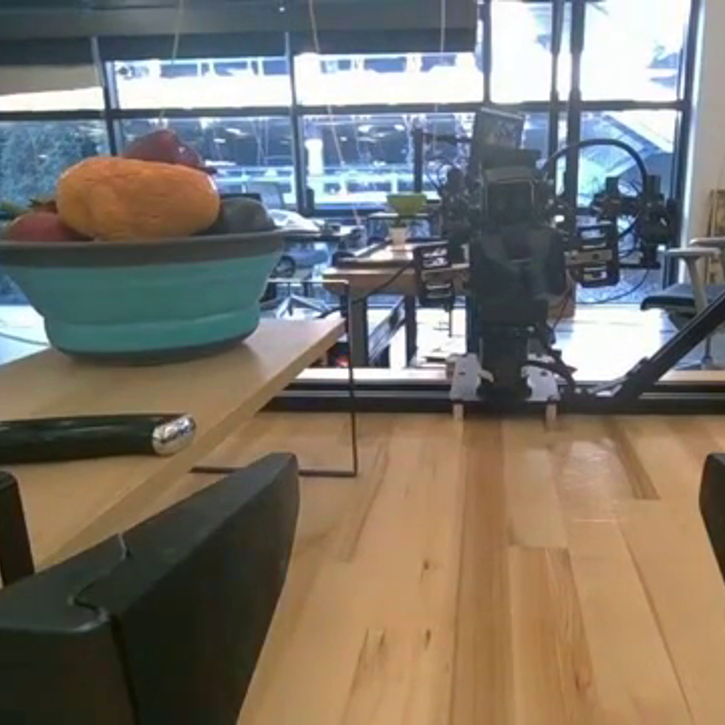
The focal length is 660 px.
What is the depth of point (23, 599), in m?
0.060
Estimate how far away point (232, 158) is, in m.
3.749
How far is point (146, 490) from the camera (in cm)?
25.3
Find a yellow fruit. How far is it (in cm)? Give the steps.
Position in the image: (129, 200)
Opposite edges: (57, 199), (218, 199)
Size in pixels = 218 - 57 = 161 px
Real size ~ 9.1 cm
Distance from the camera = focal length * real size / size in pixels = 660 * 9.1 / 161 = 37.3 cm
